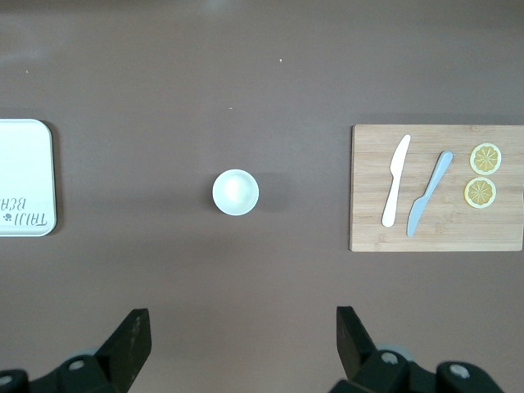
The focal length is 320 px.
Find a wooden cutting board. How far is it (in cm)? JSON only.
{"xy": [452, 225], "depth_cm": 59.6}
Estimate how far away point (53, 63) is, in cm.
58.3
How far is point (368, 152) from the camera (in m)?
0.58
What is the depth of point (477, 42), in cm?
58.0
